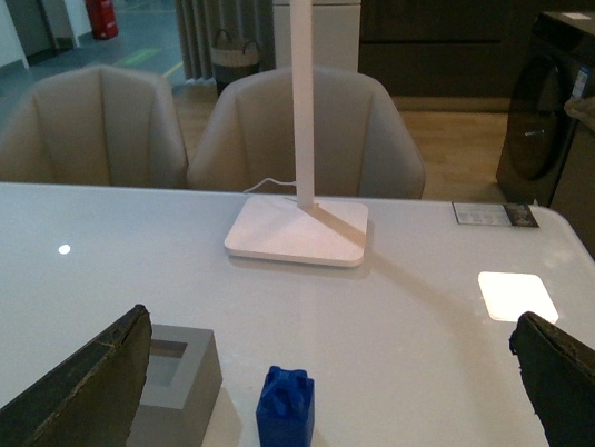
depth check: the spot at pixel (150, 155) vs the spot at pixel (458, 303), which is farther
spot at pixel (150, 155)
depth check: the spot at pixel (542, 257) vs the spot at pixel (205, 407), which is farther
spot at pixel (542, 257)
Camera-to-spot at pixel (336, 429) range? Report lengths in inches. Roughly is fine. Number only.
17
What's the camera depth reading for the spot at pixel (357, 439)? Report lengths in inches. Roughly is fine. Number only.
17
